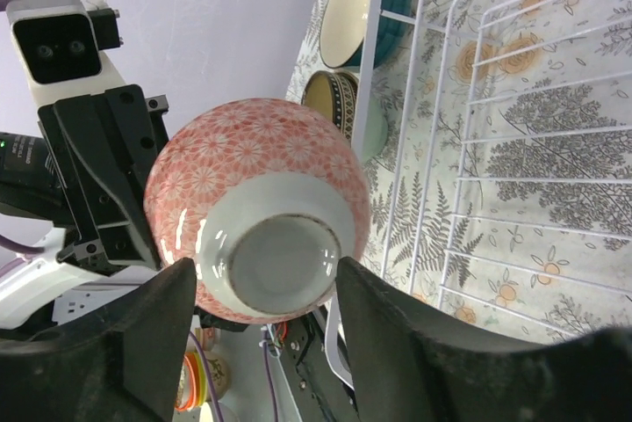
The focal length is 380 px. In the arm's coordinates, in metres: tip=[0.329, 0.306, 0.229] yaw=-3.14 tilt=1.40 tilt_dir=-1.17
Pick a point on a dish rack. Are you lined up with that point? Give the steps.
Dish rack: pixel (492, 19)
Spot straight below the gripper: (265, 262)
Gap right in the image ~ -0.030 m (as if seen from straight overhead; perspective puts the point's pixel right of the landing spot)
Gap up in the image ~ 0.217 m
Image right, in the arm's axes = (cos(yaw), sin(yaw)) = (cos(-3.14), sin(-3.14)) = (-1.000, -0.002)
Image up, in the arm's axes = (-sin(yaw), cos(yaw)) = (0.002, -1.000)
Move = gap right * image right + gap up * image up = -0.030 * (-1.000, -0.002) + 0.217 * (0.002, -1.000) = (0.030, -0.217) m
New position = tip + move = (0.329, 0.306) + (0.030, -0.217) = (0.359, 0.089) m
Length of the move = sqrt(0.030**2 + (-0.217)**2) = 0.219 m
Lined up (within 0.02 m)? 0.219 >= 0.02, so no
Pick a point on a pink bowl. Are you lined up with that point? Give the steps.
Pink bowl: pixel (257, 140)
Spot straight below the gripper: (265, 262)
Gap right in the image ~ 0.009 m (as if seen from straight overhead; perspective puts the point's pixel left of the landing spot)
Gap up in the image ~ 0.046 m
Image right, in the arm's axes = (cos(yaw), sin(yaw)) = (cos(-3.14), sin(-3.14)) = (-1.000, -0.002)
Image up, in the arm's axes = (-sin(yaw), cos(yaw)) = (0.002, -1.000)
Move = gap right * image right + gap up * image up = 0.009 * (-1.000, -0.002) + 0.046 * (0.002, -1.000) = (-0.009, -0.046) m
New position = tip + move = (0.329, 0.306) + (-0.009, -0.046) = (0.320, 0.260) m
Length of the move = sqrt((-0.009)**2 + (-0.046)**2) = 0.047 m
Lined up (within 0.02 m)? 0.047 >= 0.02, so no
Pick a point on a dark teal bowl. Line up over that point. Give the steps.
Dark teal bowl: pixel (340, 22)
Spot straight below the gripper: (265, 262)
Gap right in the image ~ -0.171 m (as if seen from straight overhead; perspective puts the point's pixel right of the landing spot)
Gap up in the image ~ 0.312 m
Image right, in the arm's axes = (cos(yaw), sin(yaw)) = (cos(-3.14), sin(-3.14)) = (-1.000, -0.002)
Image up, in the arm's axes = (-sin(yaw), cos(yaw)) = (0.002, -1.000)
Move = gap right * image right + gap up * image up = -0.171 * (-1.000, -0.002) + 0.312 * (0.002, -1.000) = (0.172, -0.312) m
New position = tip + move = (0.329, 0.306) + (0.172, -0.312) = (0.501, -0.006) m
Length of the move = sqrt(0.172**2 + (-0.312)**2) = 0.356 m
Lined up before the move (within 0.02 m)? 0.356 >= 0.02, so no
